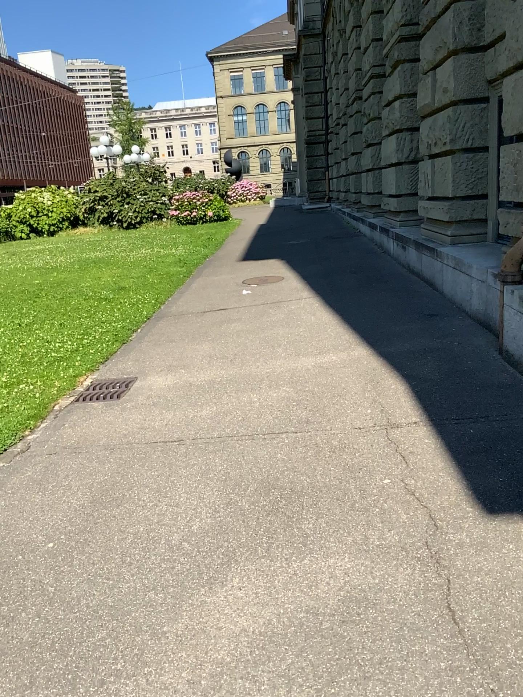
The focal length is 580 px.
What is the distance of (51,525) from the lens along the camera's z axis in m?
2.75

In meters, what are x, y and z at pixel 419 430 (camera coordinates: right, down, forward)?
(0.92, 0.51, 3.33)

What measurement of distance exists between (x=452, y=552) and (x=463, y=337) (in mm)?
2924

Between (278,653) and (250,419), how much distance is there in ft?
6.55

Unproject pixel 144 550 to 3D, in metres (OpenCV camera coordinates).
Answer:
(-0.50, 0.90, 2.48)

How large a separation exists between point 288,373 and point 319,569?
2.41m

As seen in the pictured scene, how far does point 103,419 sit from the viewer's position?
4043 millimetres

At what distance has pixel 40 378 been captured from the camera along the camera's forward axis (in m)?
4.88

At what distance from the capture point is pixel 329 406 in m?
3.88

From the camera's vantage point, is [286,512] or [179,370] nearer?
[286,512]

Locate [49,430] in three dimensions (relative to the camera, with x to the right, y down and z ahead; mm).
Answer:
(-1435, 607, 3932)

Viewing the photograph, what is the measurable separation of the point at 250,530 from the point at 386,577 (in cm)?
65

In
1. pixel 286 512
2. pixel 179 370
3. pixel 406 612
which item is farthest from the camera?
pixel 179 370

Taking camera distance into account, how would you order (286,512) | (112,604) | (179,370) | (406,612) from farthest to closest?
(179,370) > (286,512) > (112,604) > (406,612)

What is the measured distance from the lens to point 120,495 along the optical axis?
296 cm

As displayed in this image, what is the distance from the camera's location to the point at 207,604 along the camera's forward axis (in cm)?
212

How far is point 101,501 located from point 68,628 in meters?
0.89

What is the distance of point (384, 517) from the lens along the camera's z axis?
2.53m

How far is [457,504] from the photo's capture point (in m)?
2.56

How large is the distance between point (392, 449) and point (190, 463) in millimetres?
1121

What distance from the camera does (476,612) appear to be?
194 centimetres

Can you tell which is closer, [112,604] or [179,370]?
[112,604]
